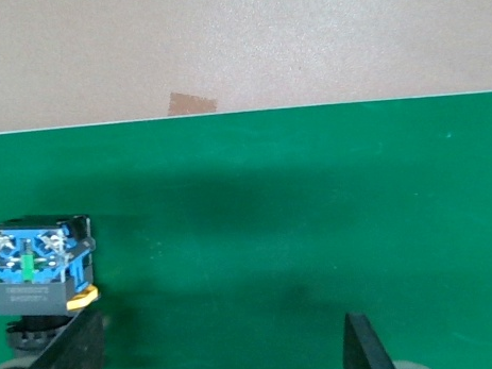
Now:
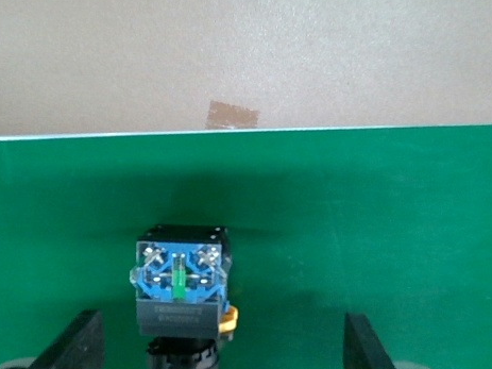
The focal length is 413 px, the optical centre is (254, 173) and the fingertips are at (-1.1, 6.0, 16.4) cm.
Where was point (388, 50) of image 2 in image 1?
[335, 34]
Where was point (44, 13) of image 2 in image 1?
[8, 18]
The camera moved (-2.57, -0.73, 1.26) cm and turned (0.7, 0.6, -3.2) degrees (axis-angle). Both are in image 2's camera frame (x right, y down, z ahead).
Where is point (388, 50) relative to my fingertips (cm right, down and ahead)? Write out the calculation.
In image 1: (335, 34)
Lens distortion: small
With the camera's turn undone = (335, 34) rotated by (-0.7, -0.6, 3.2) degrees = (338, 44)
Shift in x = 338 − 388 = -50 px
Pixels from centre = 338 − 254 = 84 px
Depth = (focal length × move right − pixels from centre × move ahead) / shift = (413 × (-2.57) − 84 × 1.26) / (-50) = (-1061.41 − 105.84) / (-50) = -1167.25 / (-50) = 23.3 cm
Right of the camera = (x − centre x) × depth / focal length = (388 − 254) × 23.3 / 413 = 7.6 cm
Down from the camera = (y − centre y) × depth / focal length = (50 − 173) × 23.3 / 413 = -6.9 cm
From the fingertips = (right, down, depth) − fingertips = (7.6, -6.9, 23.3) − (-1.1, 6.0, 16.4) = (8.7, -12.9, 6.9) cm
Would closing now pinch that exact spot? no
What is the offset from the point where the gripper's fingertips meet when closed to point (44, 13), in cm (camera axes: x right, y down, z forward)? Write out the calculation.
In image 1: (8, 18)
Lens distortion: small
With the camera's turn undone = (8, 18) rotated by (-0.7, -0.6, 3.2) degrees = (12, 9)
Shift in x = 12 − 44 = -32 px
Pixels from centre = 12 − 254 = -242 px
Depth = (focal length × move right − pixels from centre × move ahead) / shift = (413 × (-2.57) − (-242) × 1.26) / (-32) = (-1061.41 − (-304.92)) / (-32) = -756.49 / (-32) = 23.6 cm
Right of the camera ≈ -12.2 cm
Down from the camera ≈ -9.3 cm
From the fingertips = (right, down, depth) − fingertips = (-12.2, -9.3, 23.6) − (-1.1, 6.0, 16.4) = (-11.1, -15.3, 7.2) cm
Would closing now pinch that exact spot? no
